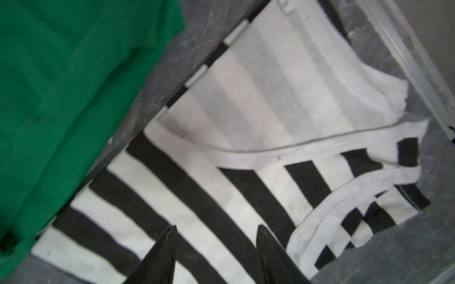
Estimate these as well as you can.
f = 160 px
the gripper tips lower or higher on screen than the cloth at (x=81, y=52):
Lower
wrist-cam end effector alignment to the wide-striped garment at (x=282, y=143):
5 cm right; 3 cm up
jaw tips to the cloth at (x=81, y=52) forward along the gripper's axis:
5 cm
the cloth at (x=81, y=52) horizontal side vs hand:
Left
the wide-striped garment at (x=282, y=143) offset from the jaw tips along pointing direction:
5 cm
